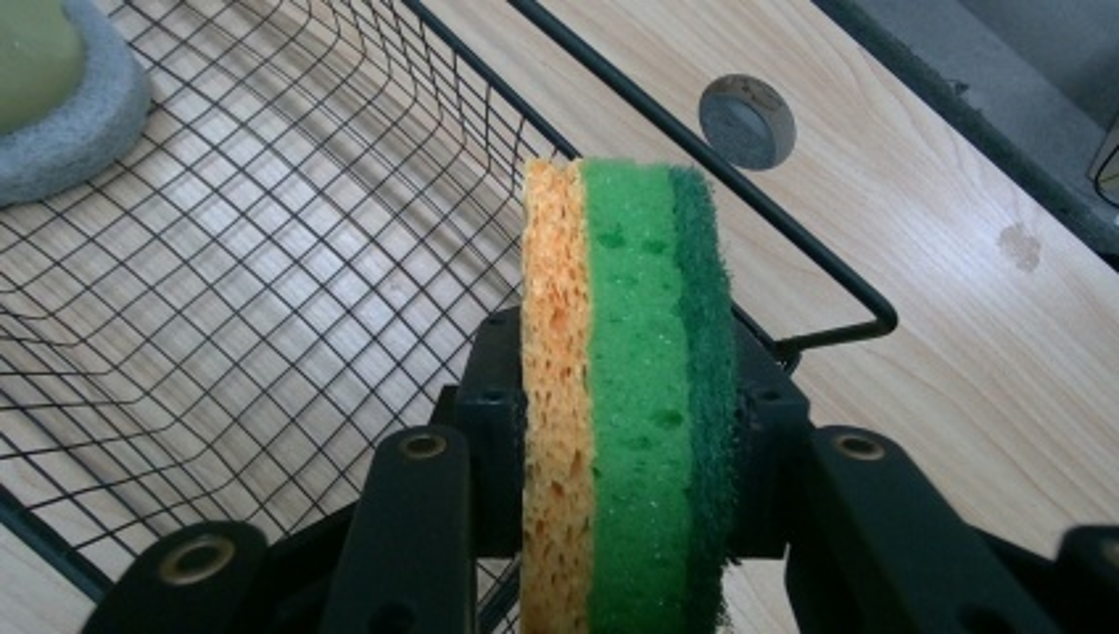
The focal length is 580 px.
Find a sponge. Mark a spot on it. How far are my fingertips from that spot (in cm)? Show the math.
Where the fingertips would meet: pixel (603, 350), depth ~ 11.2 cm
Sponge: pixel (626, 336), depth ~ 7.4 cm
Forward = object depth - fingertip depth = 7.4 - 11.2 = -3.8 cm
Right of the fingertips ~ 0.0 cm
Down from the fingertips ~ -0.4 cm
Straight-line distance = sqrt(forward**2 + right**2 + down**2) = sqrt((-3.8)**2 + 0.0**2 + (-0.4)**2) = 3.8 cm
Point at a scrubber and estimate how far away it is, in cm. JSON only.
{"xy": [75, 125], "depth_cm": 18.1}
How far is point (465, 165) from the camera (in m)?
0.228
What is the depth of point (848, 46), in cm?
28.8
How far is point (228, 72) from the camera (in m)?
0.216
